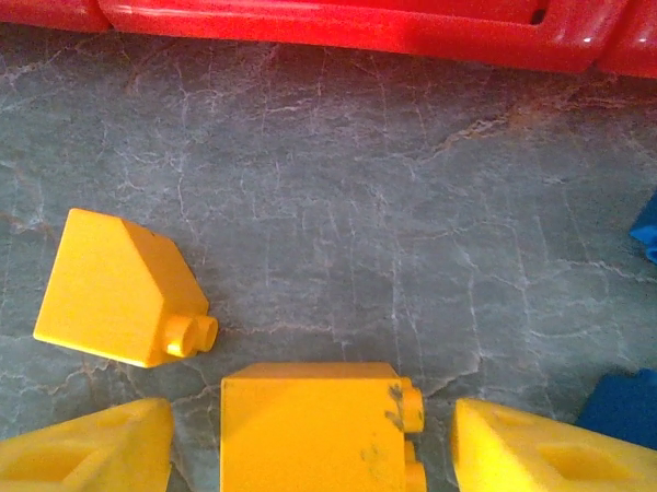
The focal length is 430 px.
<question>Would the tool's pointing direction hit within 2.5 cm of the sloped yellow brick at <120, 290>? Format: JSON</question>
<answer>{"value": false}</answer>
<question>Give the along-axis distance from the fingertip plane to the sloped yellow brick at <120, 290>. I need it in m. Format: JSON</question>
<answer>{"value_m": 0.015}</answer>
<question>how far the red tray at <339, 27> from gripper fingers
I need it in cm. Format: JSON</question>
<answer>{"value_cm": 9.0}</answer>
